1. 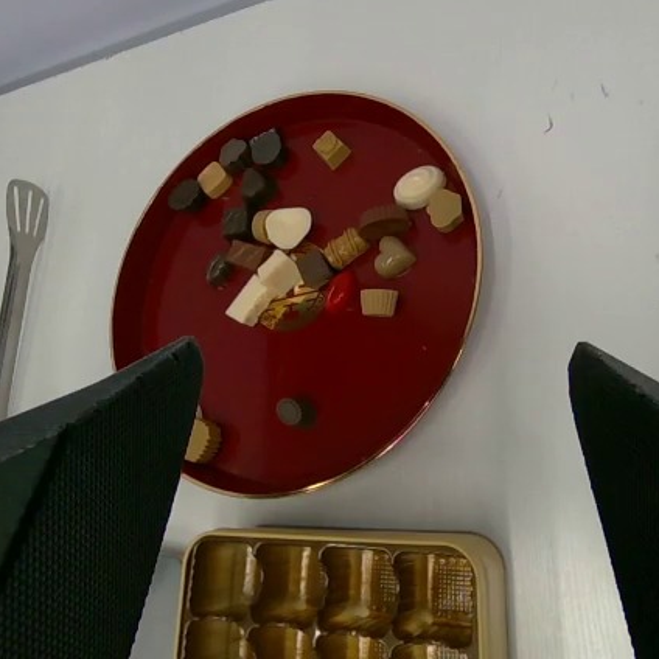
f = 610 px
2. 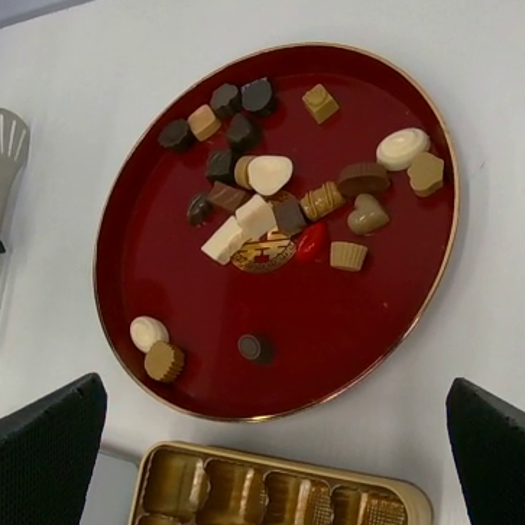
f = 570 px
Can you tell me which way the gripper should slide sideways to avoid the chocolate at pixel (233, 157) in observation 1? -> right
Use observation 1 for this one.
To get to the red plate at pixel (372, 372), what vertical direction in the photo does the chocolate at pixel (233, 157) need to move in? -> down
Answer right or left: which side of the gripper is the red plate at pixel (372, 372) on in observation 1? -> left
